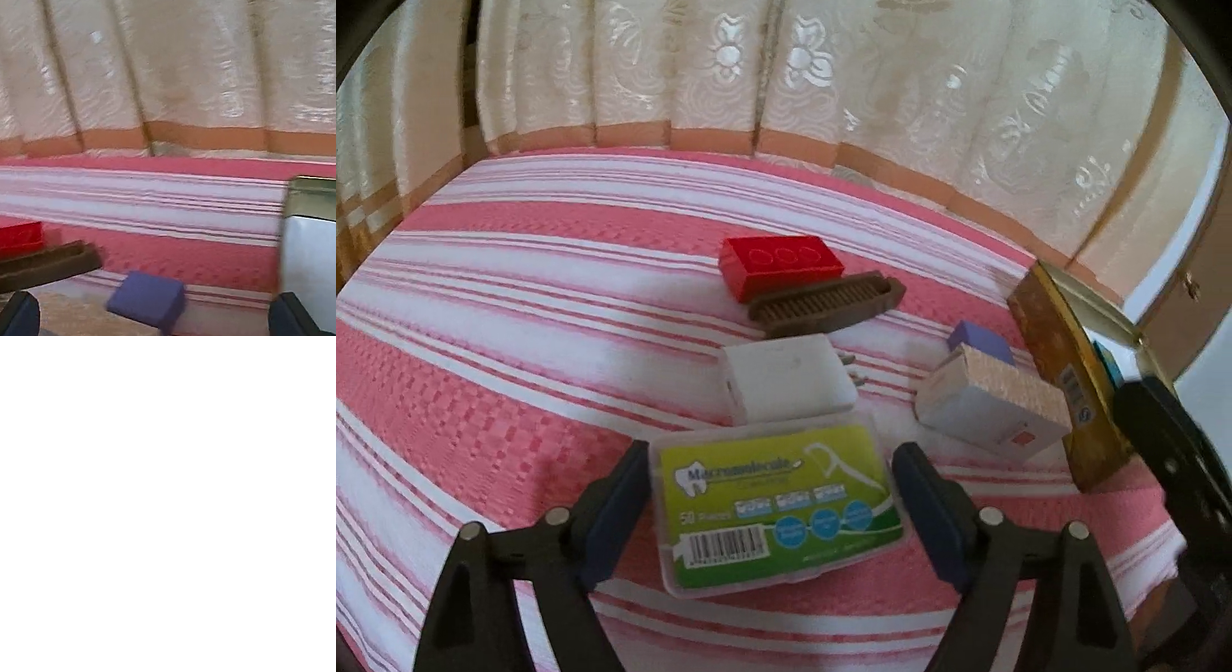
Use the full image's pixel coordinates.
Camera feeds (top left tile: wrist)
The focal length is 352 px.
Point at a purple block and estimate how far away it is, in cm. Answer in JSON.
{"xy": [147, 300], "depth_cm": 20.6}
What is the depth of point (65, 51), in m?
0.39
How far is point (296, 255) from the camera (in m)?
0.23
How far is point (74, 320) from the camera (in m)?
0.17
